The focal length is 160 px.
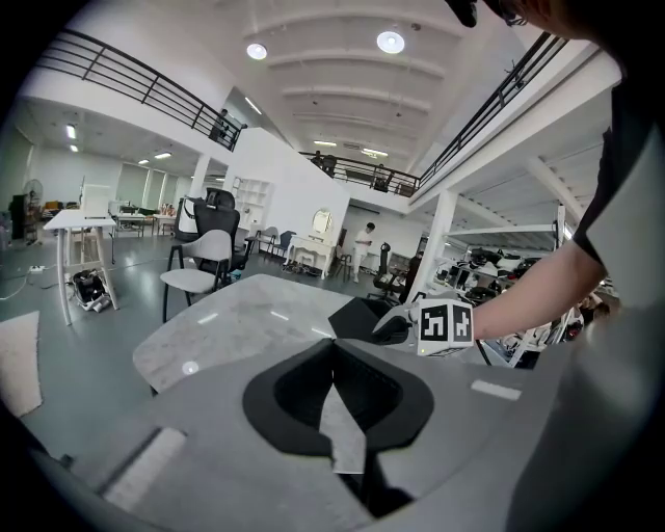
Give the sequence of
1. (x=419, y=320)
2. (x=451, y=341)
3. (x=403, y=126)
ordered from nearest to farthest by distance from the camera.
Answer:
(x=451, y=341) → (x=419, y=320) → (x=403, y=126)

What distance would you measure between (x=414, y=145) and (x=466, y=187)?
569.0 cm

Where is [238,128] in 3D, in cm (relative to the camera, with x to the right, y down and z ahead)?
(-332.8, -474.5, 405.2)

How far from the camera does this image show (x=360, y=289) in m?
3.616

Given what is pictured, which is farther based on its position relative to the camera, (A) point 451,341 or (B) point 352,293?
(B) point 352,293

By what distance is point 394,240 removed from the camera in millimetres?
5222

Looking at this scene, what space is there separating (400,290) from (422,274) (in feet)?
1.651

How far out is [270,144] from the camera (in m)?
3.703

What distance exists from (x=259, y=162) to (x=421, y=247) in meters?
5.911

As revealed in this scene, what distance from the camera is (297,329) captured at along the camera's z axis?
1.357 ft

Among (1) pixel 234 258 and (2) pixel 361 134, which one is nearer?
(1) pixel 234 258

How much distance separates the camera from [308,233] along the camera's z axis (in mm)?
3930

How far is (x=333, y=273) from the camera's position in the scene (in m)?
4.169

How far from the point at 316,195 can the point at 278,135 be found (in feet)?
17.606

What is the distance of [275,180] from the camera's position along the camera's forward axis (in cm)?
384.1

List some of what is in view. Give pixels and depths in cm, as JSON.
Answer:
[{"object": "box", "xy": [357, 316], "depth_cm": 45.3}]

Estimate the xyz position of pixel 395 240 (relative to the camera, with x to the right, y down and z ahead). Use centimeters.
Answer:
(219.5, -73.9, 521.9)

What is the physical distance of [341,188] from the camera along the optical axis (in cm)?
371.5
